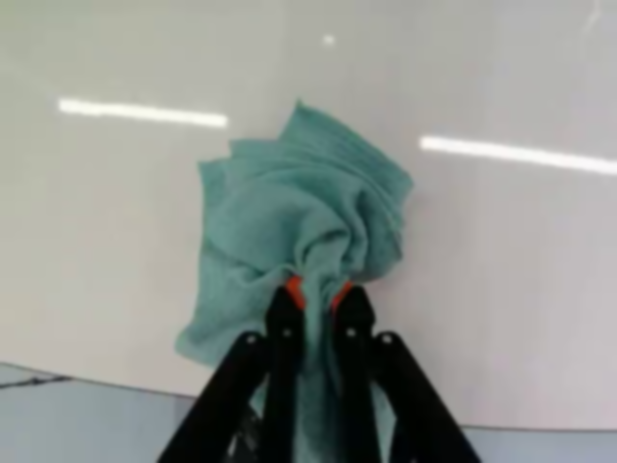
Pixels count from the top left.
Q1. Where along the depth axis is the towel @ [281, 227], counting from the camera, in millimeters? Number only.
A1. 151

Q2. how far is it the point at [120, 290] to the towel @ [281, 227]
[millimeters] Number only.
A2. 181

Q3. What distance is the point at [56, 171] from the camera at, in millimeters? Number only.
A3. 210

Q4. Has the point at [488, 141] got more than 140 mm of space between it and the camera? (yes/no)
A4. yes

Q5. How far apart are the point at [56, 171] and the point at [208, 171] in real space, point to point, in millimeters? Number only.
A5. 168

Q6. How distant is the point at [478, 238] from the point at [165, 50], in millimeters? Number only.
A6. 329

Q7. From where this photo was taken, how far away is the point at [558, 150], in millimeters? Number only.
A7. 197

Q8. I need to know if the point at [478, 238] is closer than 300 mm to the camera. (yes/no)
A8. yes

